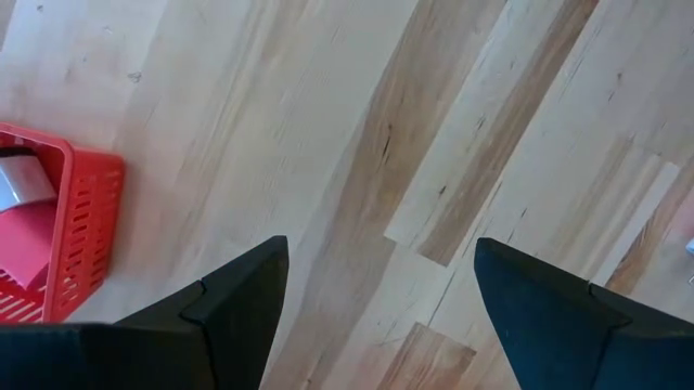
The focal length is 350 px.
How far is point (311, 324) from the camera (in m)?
0.227
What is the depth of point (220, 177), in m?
0.219
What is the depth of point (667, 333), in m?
0.055
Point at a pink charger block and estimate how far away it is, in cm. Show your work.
Location: (27, 221)
Endpoints: (28, 205), (28, 288)
Size in pixels = 288 - 205 = 83 px
Real size ≈ 4.9 cm
Distance from the camera = focal length × real size / size in pixels = 350 × 4.9 / 83 = 20.7 cm
